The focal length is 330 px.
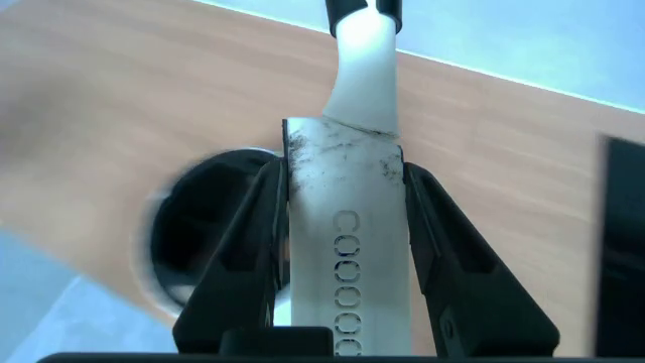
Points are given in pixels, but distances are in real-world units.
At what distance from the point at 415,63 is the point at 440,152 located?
0.728 ft

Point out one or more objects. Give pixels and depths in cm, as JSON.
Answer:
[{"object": "holder", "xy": [191, 232], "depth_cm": 26.9}, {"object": "knife", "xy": [347, 222], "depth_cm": 12.6}]

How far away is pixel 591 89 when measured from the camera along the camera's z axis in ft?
1.868

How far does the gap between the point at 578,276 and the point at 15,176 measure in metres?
0.893

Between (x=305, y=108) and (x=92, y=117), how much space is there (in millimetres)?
416

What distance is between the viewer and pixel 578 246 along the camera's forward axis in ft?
1.499

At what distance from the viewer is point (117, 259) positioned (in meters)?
0.473

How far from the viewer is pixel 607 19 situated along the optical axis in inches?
18.81

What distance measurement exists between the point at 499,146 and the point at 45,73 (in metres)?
0.937

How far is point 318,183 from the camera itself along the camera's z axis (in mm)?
129

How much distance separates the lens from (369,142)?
132mm

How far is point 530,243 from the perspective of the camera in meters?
0.463

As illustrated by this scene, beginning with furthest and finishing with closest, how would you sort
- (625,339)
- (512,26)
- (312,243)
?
(512,26) > (625,339) > (312,243)

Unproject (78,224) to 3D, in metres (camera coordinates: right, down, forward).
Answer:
(-0.378, 0.070, 0.507)

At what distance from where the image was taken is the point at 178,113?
24.66 inches

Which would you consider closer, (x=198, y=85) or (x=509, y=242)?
(x=509, y=242)

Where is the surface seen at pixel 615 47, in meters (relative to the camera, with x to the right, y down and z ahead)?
(0.453, -0.203, 0.502)

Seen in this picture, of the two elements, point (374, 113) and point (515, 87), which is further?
point (515, 87)
